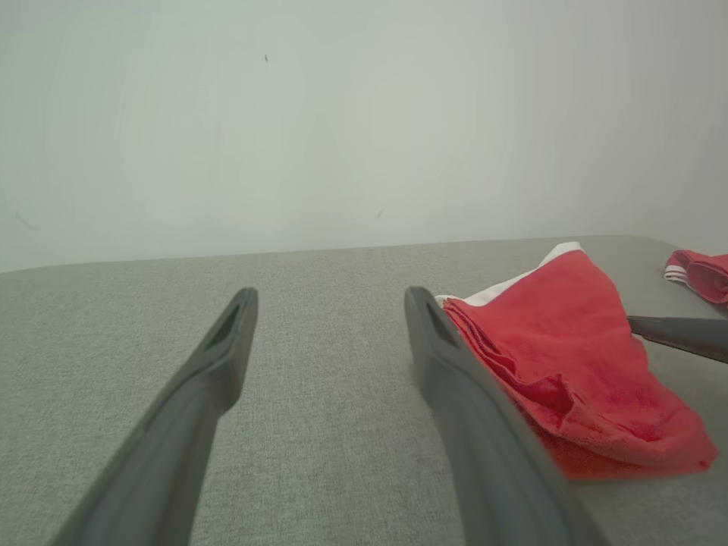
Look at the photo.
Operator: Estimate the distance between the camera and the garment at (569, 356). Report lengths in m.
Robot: 0.246
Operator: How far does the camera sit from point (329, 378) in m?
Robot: 0.273
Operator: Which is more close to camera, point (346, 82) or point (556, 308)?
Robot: point (556, 308)
